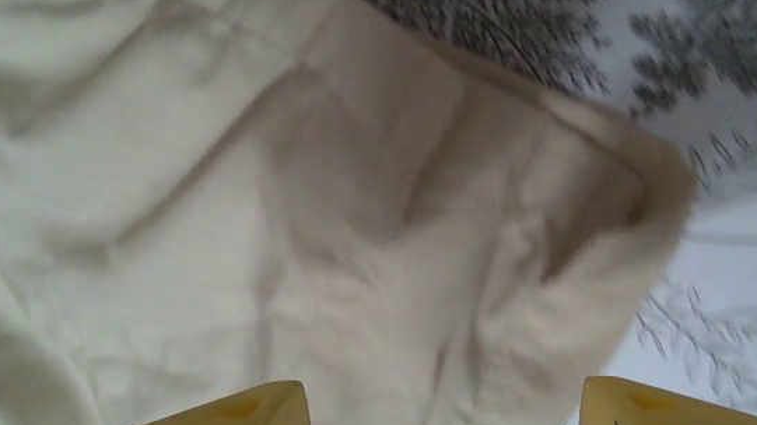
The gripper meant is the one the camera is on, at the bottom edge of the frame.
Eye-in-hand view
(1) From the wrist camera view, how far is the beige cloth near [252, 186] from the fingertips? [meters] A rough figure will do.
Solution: 0.08
